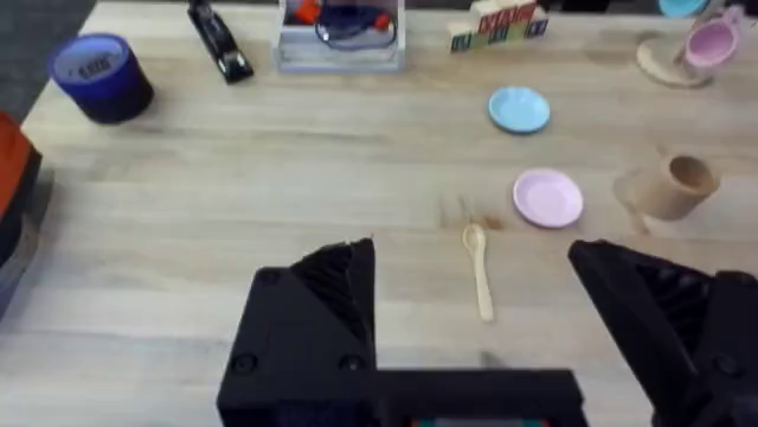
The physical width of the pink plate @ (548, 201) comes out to 0.079 m.
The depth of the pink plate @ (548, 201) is 0.503 m.
